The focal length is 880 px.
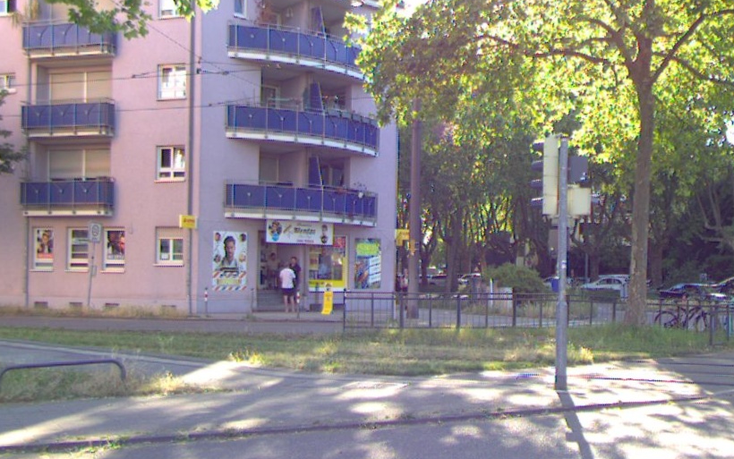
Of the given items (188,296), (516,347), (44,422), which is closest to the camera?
(44,422)

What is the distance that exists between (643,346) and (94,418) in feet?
38.3

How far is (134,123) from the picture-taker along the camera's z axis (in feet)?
105

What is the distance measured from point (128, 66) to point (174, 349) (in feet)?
63.0

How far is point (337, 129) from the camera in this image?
3396cm

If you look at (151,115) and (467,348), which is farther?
(151,115)

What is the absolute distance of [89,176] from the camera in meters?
32.0

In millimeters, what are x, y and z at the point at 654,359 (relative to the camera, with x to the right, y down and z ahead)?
(5147, 2230, 15335)

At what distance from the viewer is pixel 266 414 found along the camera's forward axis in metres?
9.38

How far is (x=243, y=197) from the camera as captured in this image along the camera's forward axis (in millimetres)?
32012

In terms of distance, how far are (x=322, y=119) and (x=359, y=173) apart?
10.7 feet

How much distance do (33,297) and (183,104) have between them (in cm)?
903

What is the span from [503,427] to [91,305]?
2265 centimetres

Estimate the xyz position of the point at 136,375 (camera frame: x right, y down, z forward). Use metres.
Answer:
(-3.13, 1.92, 12.22)

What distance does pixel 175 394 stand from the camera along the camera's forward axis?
1111 cm

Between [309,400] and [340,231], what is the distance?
24971 mm

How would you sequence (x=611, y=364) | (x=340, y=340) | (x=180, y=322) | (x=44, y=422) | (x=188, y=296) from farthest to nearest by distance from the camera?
(x=188, y=296), (x=180, y=322), (x=340, y=340), (x=611, y=364), (x=44, y=422)

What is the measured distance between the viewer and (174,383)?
39.7ft

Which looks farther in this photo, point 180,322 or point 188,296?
point 188,296

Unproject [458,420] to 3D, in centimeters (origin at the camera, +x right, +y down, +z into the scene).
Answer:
(98, 196, 927)

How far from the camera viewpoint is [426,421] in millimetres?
9278

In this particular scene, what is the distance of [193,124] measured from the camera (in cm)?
3129

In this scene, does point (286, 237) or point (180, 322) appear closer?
point (180, 322)
